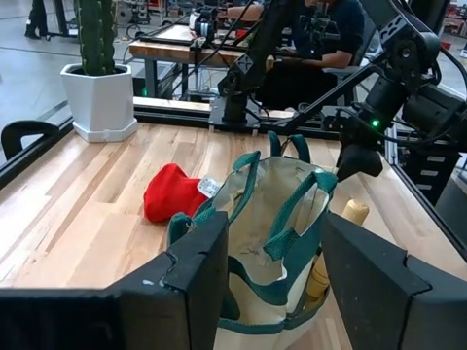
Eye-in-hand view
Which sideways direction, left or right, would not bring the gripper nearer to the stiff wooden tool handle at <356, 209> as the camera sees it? Left.
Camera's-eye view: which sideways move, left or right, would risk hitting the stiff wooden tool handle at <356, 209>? Right.
